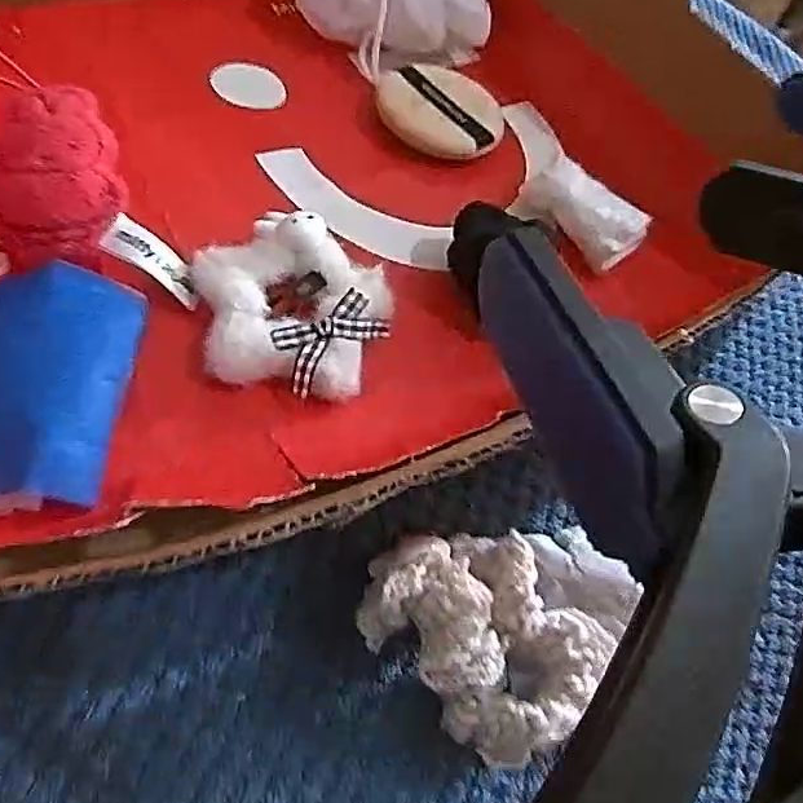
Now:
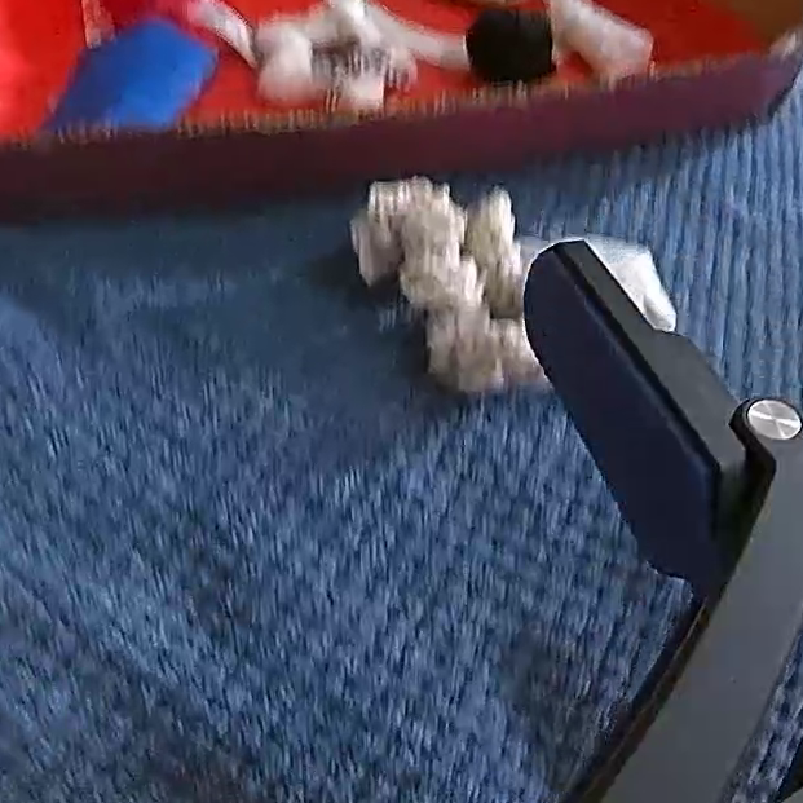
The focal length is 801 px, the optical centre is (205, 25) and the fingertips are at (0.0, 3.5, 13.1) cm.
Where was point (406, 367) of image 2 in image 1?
[416, 725]
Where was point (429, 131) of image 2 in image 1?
[439, 476]
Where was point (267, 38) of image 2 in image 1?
[206, 280]
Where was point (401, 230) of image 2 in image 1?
[416, 613]
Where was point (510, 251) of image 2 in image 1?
[532, 602]
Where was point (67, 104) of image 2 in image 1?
out of view
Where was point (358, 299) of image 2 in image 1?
[359, 659]
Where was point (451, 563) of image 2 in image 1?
out of view
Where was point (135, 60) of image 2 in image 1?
[48, 351]
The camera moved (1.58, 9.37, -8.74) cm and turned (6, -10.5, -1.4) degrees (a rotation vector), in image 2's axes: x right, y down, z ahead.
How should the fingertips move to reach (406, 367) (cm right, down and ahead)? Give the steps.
Same point in image 1: (416, 725)
Lens distortion: too large to triangulate
Estimated depth ~ 18.7 cm
Right of the camera ~ 5.2 cm
Down from the camera ~ 8.8 cm
From the fingertips = (right, down, depth) - fingertips = (5.2, 8.8, 18.7) - (0.0, 3.5, 13.1) = (5.2, 5.3, 5.6) cm
Between the fingers? no
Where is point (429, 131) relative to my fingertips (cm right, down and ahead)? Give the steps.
Same point in image 1: (439, 476)
Lens distortion: too large to triangulate
Estimated depth ~ 22.7 cm
Right of the camera ~ 6.6 cm
Down from the camera ~ 3.1 cm
From the fingertips = (right, down, depth) - fingertips = (6.6, 3.1, 22.7) - (0.0, 3.5, 13.1) = (6.6, -0.4, 9.6) cm
Between the fingers? no
